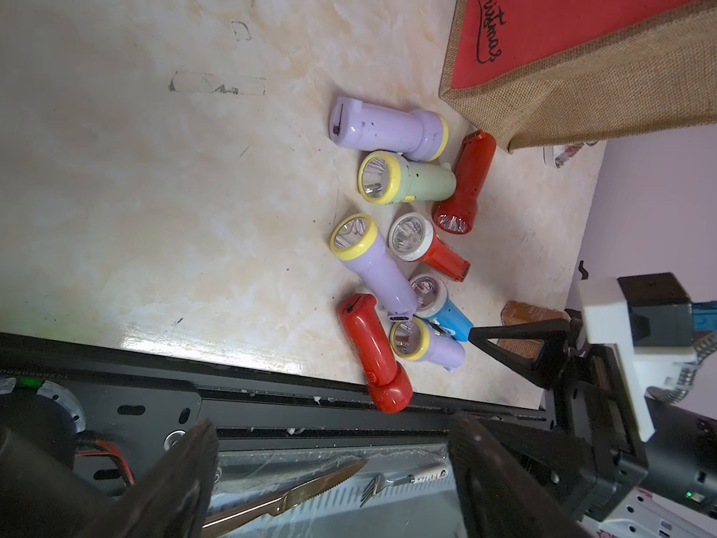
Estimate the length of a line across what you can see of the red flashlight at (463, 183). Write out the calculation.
Actual size ≈ 12.3 cm
Edge pixels: (448, 231), (480, 130)
Size in pixels = √((480 - 448)² + (231 - 130)²) = 106 px
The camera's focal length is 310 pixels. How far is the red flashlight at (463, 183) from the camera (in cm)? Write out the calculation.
Depth = focal length × actual size / size in pixels = 310 × 12.3 / 106 = 36.0 cm
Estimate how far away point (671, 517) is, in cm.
34.7
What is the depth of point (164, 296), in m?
0.22
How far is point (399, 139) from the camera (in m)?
0.28
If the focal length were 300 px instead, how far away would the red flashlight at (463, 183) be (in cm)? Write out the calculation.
Depth = focal length × actual size / size in pixels = 300 × 12.3 / 106 = 34.8 cm
